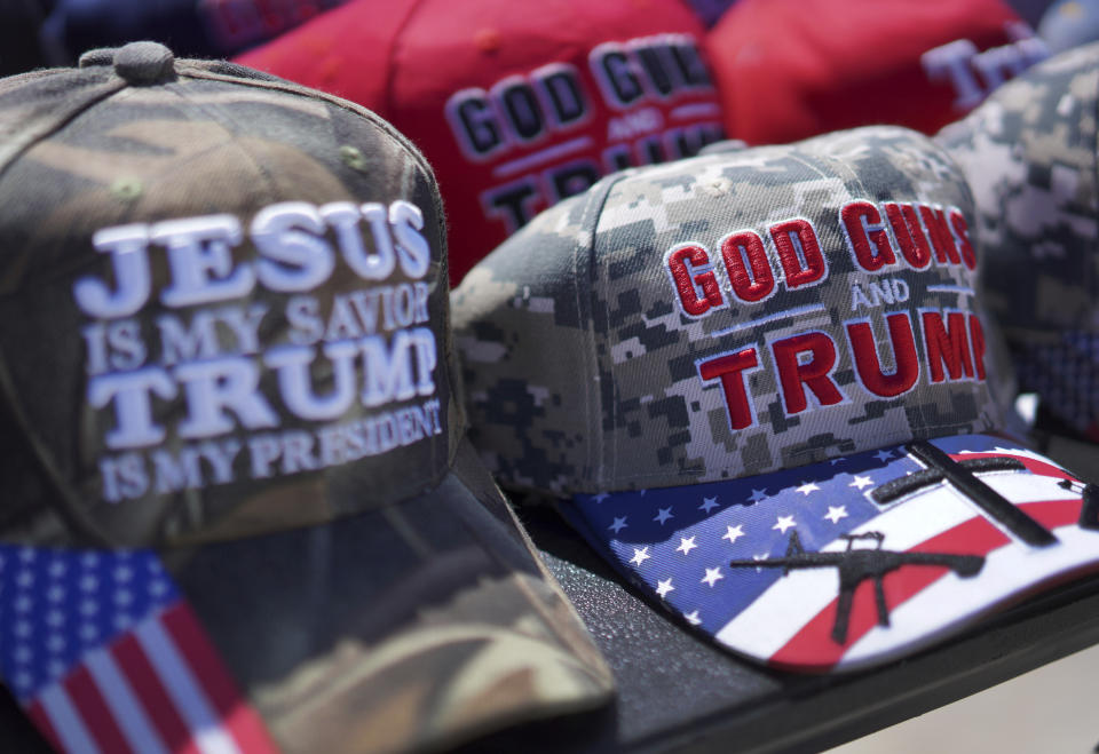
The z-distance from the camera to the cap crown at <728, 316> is 43.5 cm.
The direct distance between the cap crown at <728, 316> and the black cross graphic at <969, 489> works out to 9.2 cm.
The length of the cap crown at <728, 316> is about 17.3 cm.
